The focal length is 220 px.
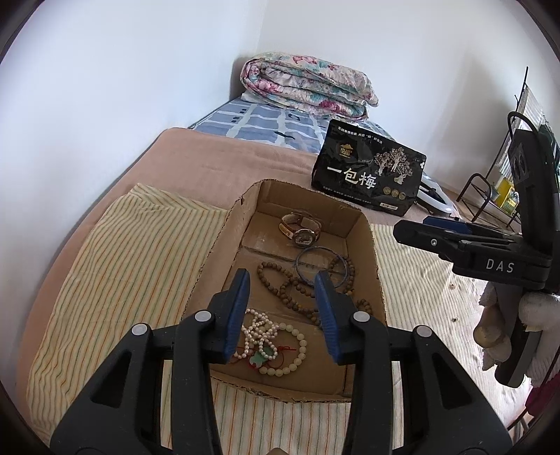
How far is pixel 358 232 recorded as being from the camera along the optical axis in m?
0.312

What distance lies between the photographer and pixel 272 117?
860 mm

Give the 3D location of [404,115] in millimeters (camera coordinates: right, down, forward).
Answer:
(1071, -924, 1468)

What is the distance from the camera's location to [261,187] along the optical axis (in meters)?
0.325

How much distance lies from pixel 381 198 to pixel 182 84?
2.054 ft

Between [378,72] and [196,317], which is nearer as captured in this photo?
[196,317]

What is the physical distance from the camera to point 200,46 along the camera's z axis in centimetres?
48.0

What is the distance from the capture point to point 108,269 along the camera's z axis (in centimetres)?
20.8

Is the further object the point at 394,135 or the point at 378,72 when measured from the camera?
the point at 394,135

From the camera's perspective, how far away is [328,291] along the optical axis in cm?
9.7

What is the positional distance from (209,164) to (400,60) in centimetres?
178.8

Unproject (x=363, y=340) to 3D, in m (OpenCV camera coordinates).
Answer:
(0.030, 0.043, 0.066)

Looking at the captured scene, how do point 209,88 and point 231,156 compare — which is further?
point 209,88

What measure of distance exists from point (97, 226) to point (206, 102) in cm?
67.9

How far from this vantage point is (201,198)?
1.150ft

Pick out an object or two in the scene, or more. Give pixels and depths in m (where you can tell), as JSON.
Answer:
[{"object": "striped cloth", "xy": [116, 265], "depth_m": 0.215}, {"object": "cream bead bracelet", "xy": [293, 352]}, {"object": "wristwatch", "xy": [301, 229], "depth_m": 0.311}]

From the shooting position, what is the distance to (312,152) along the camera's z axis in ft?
2.066

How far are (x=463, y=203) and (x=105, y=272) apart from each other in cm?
267.0
